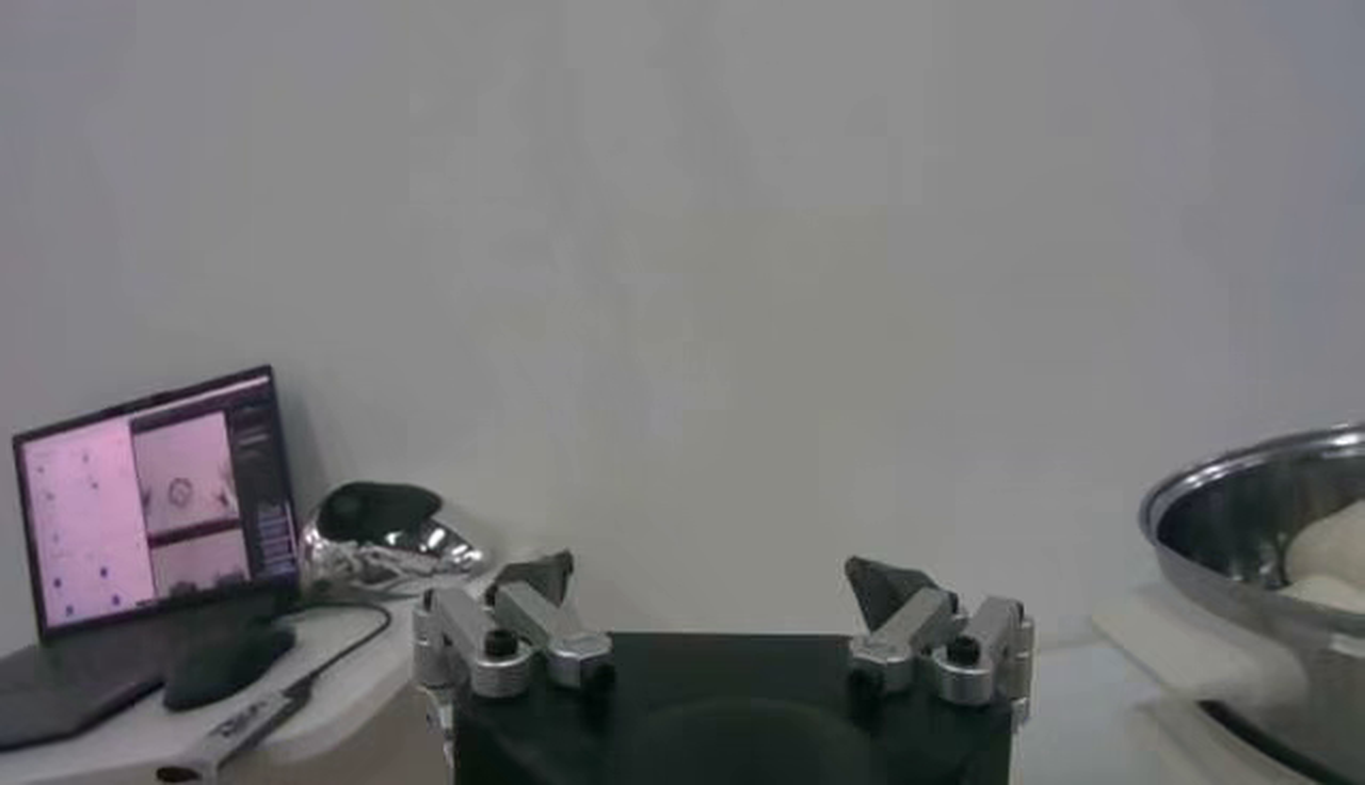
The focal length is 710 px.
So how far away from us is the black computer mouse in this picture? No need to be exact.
Approx. 50 centimetres.

